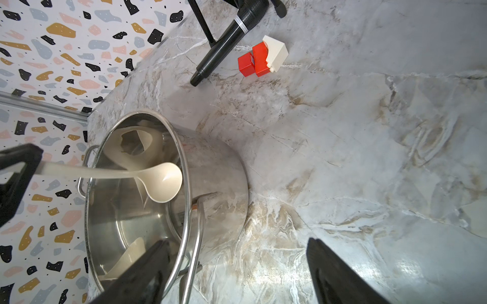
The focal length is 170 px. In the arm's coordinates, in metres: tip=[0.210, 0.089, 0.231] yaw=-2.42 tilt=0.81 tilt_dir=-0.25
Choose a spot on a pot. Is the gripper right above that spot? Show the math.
Pot: pixel (219, 168)
Spot straight below the gripper: (308, 206)
Gap right in the picture ≈ -0.108 m
Gap up in the picture ≈ 0.055 m
Picture right, in the arm's axes = (cos(yaw), sin(yaw)) = (cos(-2.42), sin(-2.42)) = (-0.751, -0.661)
Picture up, in the arm's axes = (-sin(yaw), cos(yaw)) = (0.661, -0.751)
Move = gap right · picture right + gap up · picture up = -0.108 · (-0.751, -0.661) + 0.055 · (0.661, -0.751) = (0.117, 0.030) m
Target = tip + move = (0.210, 0.089) + (0.117, 0.030) = (0.327, 0.119) m
Distance to move = √(0.117² + 0.030²) = 0.121 m
Lined up (within 0.02 m)? 0.121 ≥ 0.02, so no
